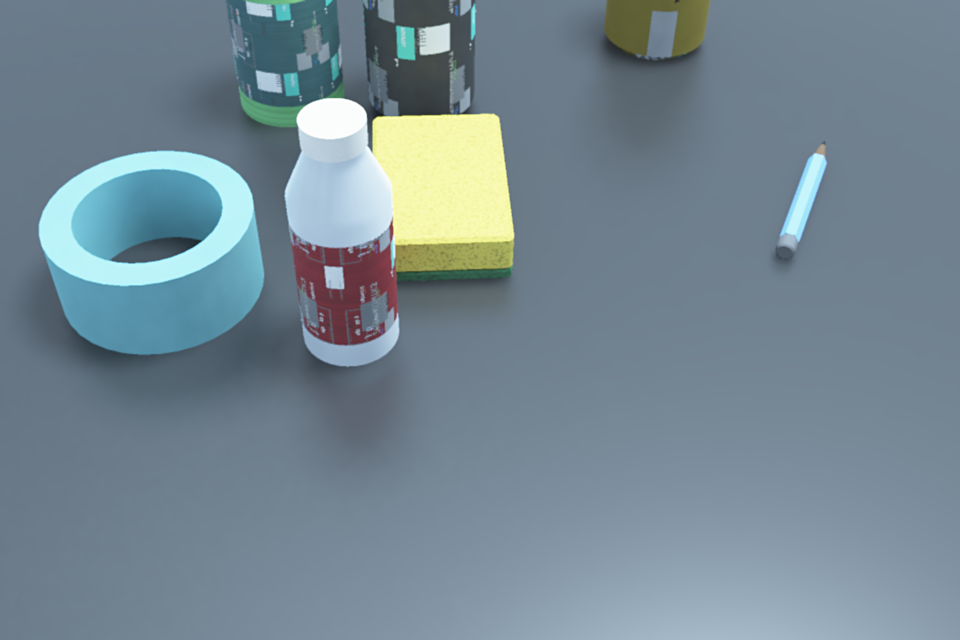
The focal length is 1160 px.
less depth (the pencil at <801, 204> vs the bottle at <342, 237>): The bottle
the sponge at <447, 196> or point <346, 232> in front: Point <346, 232>
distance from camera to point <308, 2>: 67.7 centimeters
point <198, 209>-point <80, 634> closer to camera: Point <80, 634>
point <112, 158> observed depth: 70.5 centimeters
